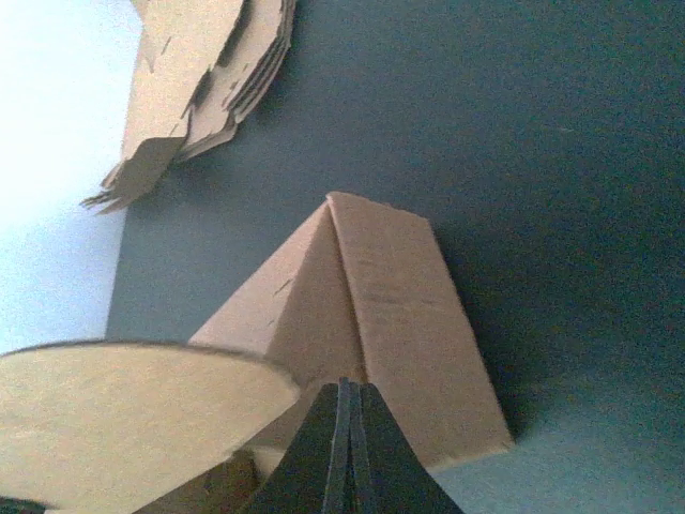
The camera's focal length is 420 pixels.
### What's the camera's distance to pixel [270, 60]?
30.4 centimeters

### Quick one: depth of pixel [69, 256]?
67.9 centimeters

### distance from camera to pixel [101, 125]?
70.7 centimeters

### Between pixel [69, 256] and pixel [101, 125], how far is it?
22.7 centimeters

